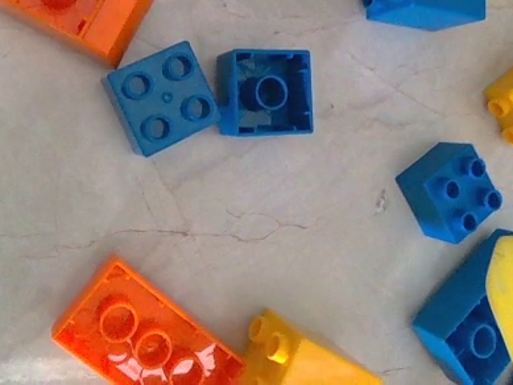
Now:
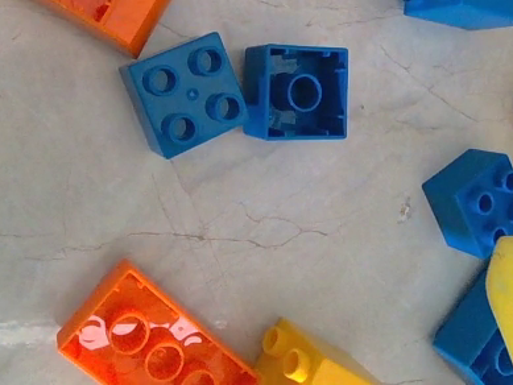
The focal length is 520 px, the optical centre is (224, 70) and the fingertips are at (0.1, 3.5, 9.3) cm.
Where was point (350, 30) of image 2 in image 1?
[315, 36]
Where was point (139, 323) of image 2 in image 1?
[128, 313]
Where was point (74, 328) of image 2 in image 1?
[67, 317]
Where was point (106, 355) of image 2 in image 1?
[98, 344]
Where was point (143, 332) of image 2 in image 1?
[132, 322]
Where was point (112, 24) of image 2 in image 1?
[90, 37]
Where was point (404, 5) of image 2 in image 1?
[365, 11]
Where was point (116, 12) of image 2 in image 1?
[94, 26]
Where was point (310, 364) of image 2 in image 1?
[290, 346]
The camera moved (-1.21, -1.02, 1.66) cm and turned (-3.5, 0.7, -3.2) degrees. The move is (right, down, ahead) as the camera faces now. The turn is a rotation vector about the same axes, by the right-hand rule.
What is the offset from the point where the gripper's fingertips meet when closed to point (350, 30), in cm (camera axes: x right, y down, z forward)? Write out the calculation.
Match in image 1: (315, 36)
Lens distortion: small
Without the rotation = (315, 36) rotated by (3.5, -0.7, 3.2) degrees = (312, 9)
Shift in x = 312 - 350 = -38 px
Pixels from centre = 312 - 224 = 88 px
Depth = (focal length * move right - pixels from centre * move ahead) / shift = (520 * (-1.21) - 88 * 1.66) / (-38) = (-629.2 - 146.08) / (-38) = -775.28 / (-38) = 20.4 cm
Right of the camera = (x - centre x) * depth / focal length = (350 - 224) * 20.4 / 520 = 4.9 cm
Down from the camera = (y - centre y) * depth / focal length = (30 - 70) * 20.4 / 520 = -1.6 cm
From the fingertips = (right, down, depth) - fingertips = (4.9, -1.6, 20.4) - (0.1, 3.5, 9.3) = (4.8, -5.1, 11.1) cm
Between the fingers? no
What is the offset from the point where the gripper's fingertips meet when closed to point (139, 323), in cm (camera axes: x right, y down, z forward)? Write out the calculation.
Match in image 1: (128, 313)
Lens distortion: small
Without the rotation = (128, 313) rotated by (3.5, -0.7, 3.2) degrees = (112, 270)
Shift in y = 270 - 323 = -53 px
Pixels from centre = 270 - 70 = 200 px
Depth = (focal length * move down - pixels from centre * move ahead) / shift = (520 * (-1.02) - 200 * 1.66) / (-53) = (-530.4 - 332) / (-53) = -862.4 / (-53) = 16.3 cm
Right of the camera = (x - centre x) * depth / focal length = (139 - 224) * 16.3 / 520 = -2.7 cm
Down from the camera = (y - centre y) * depth / focal length = (323 - 70) * 16.3 / 520 = 7.9 cm
From the fingertips = (right, down, depth) - fingertips = (-2.7, 7.9, 16.3) - (0.1, 3.5, 9.3) = (-2.8, 4.4, 7.0) cm
Between the fingers? no
